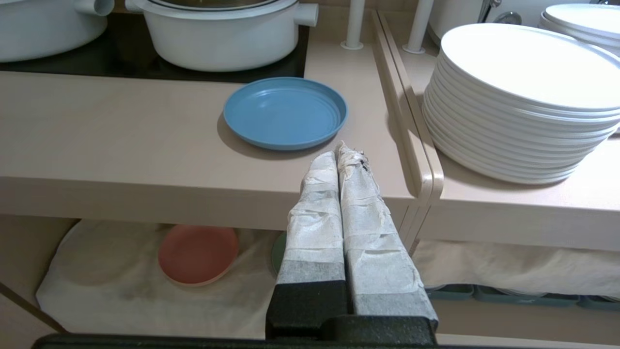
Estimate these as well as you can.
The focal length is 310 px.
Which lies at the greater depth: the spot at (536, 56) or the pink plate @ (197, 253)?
The pink plate @ (197, 253) is more distant.

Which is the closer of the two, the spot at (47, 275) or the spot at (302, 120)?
The spot at (302, 120), it seems.

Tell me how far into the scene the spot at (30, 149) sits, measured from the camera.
That's 43.2cm.

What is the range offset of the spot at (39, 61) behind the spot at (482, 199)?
The spot at (39, 61) is farther by 21.7cm.

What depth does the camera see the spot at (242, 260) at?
About 78.2cm from the camera.

